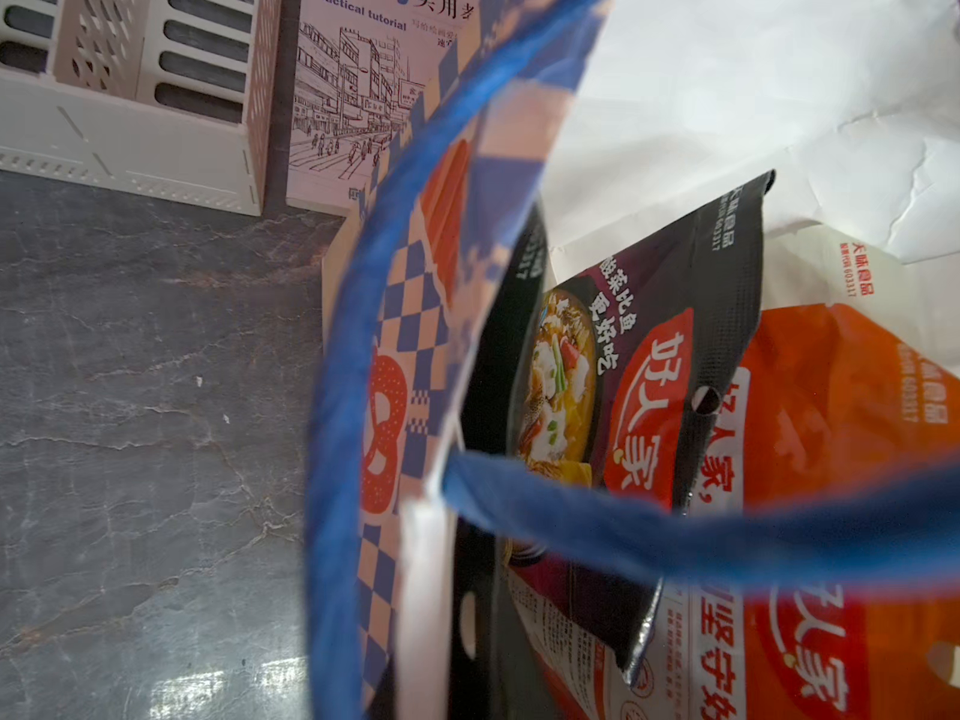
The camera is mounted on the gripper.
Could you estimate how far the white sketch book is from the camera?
13.2 inches
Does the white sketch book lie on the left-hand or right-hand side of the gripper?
Left
